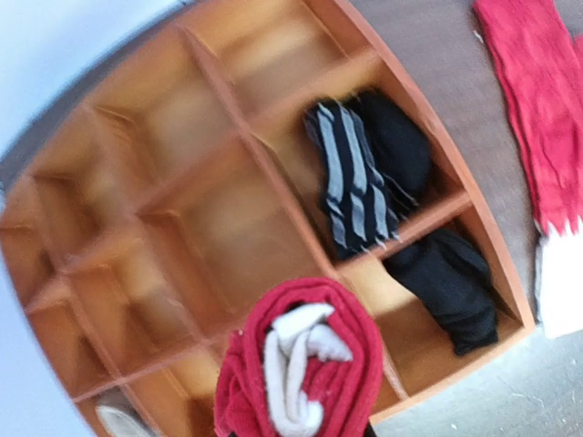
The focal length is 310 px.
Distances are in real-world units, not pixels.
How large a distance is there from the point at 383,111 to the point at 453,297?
0.105 metres

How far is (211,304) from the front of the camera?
0.617ft

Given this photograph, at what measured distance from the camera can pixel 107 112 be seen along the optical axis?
181 millimetres

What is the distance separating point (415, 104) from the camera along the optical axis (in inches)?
5.35

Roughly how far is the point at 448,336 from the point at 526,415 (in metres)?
0.135

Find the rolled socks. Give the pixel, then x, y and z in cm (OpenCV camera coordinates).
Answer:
(342, 373), at (0.9, 3.2, 6.2)

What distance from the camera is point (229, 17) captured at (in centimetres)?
16.6

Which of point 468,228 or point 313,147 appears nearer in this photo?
point 468,228

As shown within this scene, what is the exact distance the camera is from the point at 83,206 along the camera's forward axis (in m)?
0.219

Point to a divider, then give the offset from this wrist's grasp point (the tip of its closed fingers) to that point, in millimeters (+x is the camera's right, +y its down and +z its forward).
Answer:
(273,209), offset (-18, -64, 104)

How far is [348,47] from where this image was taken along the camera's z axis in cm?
17.2

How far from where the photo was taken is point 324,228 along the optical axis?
7.56 inches

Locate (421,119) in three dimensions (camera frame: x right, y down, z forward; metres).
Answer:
(0.061, -0.055, 0.141)

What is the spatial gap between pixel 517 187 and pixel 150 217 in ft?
0.806

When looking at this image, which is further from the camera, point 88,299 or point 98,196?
point 98,196

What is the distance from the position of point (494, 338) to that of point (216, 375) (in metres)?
0.196

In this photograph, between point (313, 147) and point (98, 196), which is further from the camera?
point (98, 196)

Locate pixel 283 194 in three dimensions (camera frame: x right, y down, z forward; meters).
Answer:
(-0.008, -0.016, 0.149)

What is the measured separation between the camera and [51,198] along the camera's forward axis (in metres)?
0.194
